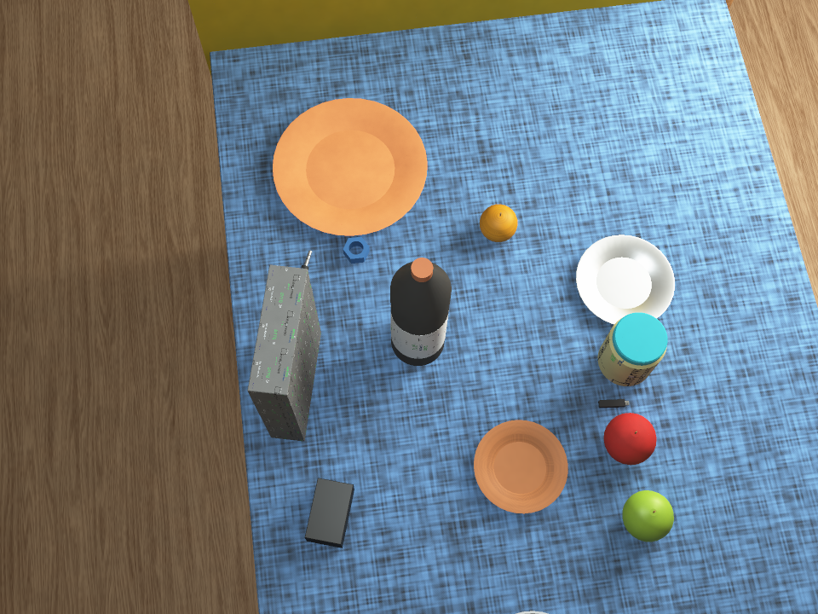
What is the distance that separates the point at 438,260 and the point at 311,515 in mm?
479

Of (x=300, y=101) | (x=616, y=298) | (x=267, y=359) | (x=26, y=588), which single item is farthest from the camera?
(x=26, y=588)

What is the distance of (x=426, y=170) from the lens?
5.801 feet

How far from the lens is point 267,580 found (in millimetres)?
1543

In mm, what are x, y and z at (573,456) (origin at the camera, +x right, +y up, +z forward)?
(261, -236, 1614)

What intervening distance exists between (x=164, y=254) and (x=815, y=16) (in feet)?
6.472

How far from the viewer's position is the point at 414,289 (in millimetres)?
1413

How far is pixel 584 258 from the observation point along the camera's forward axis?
1.716m

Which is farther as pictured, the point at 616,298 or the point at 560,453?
the point at 616,298

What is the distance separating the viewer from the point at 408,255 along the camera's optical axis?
5.681 ft

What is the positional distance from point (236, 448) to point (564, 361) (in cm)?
110.1

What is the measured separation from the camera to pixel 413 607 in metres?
1.532

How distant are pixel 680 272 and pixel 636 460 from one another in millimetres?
354

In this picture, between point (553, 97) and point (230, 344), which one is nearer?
point (553, 97)

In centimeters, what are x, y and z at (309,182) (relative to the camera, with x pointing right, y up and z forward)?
(-17.2, 21.5, 177.3)

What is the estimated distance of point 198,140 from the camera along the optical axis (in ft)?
9.170

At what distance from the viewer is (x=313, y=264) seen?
1724 mm
